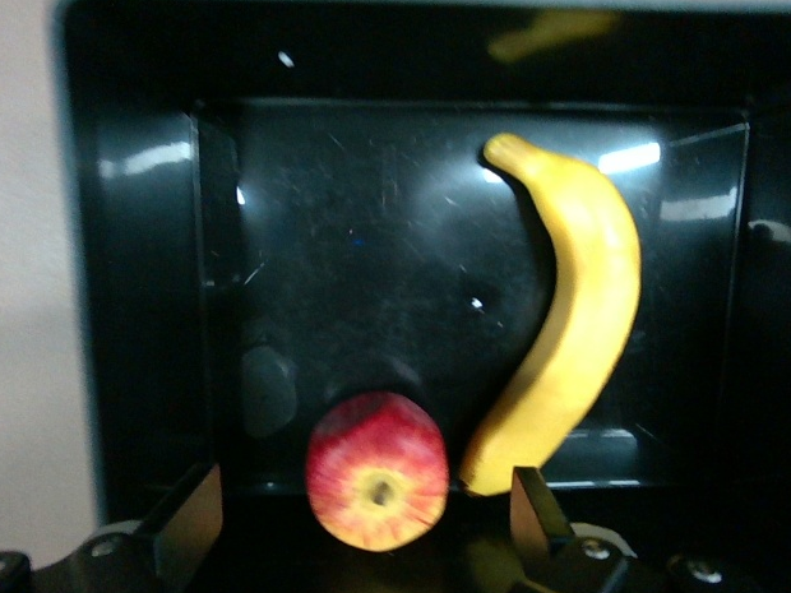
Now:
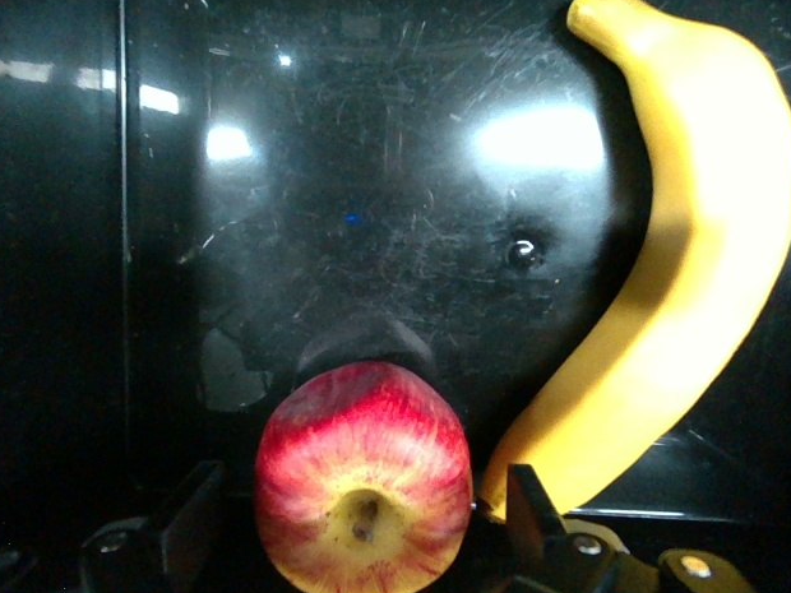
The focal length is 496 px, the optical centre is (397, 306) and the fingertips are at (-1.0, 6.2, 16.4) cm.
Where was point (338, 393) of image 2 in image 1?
[357, 415]
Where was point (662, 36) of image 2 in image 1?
[544, 167]
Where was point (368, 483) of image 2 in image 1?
[380, 469]
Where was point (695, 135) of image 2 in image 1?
[572, 231]
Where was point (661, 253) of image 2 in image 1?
[562, 306]
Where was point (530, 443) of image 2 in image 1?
[488, 436]
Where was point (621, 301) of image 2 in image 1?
[541, 338]
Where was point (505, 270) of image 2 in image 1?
[464, 320]
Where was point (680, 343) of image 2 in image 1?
[577, 366]
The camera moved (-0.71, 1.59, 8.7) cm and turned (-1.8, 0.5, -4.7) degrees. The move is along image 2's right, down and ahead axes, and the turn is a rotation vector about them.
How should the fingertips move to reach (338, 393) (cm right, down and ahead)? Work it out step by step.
In image 1: (357, 415)
Lens distortion: small
Without the rotation = (357, 415) rotated by (1.8, -0.5, 4.7) degrees = (345, 395)
Shift in x = 345 − 338 = 7 px, too small to triangulate
Depth by eye ≈ 14.7 cm
Right of the camera = (x − centre x) × depth ÷ focal length = (338 − 397) × 14.7 ÷ 496 = -1.7 cm
Down from the camera = (y − centre y) × depth ÷ focal length = (393 − 306) × 14.7 ÷ 496 = 2.6 cm
From the fingertips = (right, down, depth) − fingertips = (-1.7, 2.6, 14.7) − (-1.0, 6.2, 16.4) = (-0.7, -3.6, -1.7) cm
Between the fingers? no
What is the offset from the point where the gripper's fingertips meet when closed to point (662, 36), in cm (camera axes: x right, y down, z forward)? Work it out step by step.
In image 1: (544, 167)
Lens distortion: small
Without the rotation = (544, 167) rotated by (1.8, -0.5, 4.7) degrees = (552, 163)
Shift in y = 163 − 36 = 127 px
Pixels from centre = 163 − 306 = -143 px
Depth = (focal length × move down − pixels from centre × move ahead) ÷ shift = (496 × 1.59 − (-143) × 8.7) ÷ 127 = (788.64 − (-1244.1)) ÷ 127 = 2032.74 ÷ 127 = 16.0 cm
Right of the camera ≈ 8.7 cm
Down from the camera ≈ -8.8 cm
From the fingertips = (right, down, depth) − fingertips = (8.7, -8.8, 16.0) − (-1.0, 6.2, 16.4) = (9.7, -15.0, -0.4) cm
Between the fingers? no
